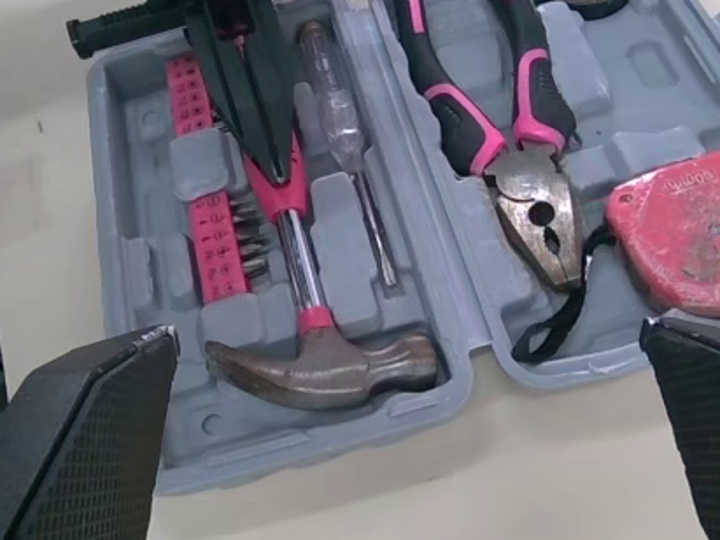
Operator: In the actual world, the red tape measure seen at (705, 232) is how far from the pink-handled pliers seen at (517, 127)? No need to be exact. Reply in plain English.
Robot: The direct distance between the red tape measure seen at (705, 232) and the pink-handled pliers seen at (517, 127) works out to 74 mm.
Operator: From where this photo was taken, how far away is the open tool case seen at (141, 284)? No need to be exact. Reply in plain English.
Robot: The camera depth at the open tool case seen at (141, 284) is 257 mm.
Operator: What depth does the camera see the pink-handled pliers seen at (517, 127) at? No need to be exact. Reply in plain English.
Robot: From the viewpoint of this photo, the pink-handled pliers seen at (517, 127) are 257 mm away.
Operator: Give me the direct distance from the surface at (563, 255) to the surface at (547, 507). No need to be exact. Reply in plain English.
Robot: distance from the surface at (563, 255) to the surface at (547, 507) is roughly 83 mm
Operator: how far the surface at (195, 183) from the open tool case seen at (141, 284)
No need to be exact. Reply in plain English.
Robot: distance from the surface at (195, 183) to the open tool case seen at (141, 284) is roughly 45 mm
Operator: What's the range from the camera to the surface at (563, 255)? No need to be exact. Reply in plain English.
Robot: Along the camera's viewing axis, the surface at (563, 255) is 237 mm out.
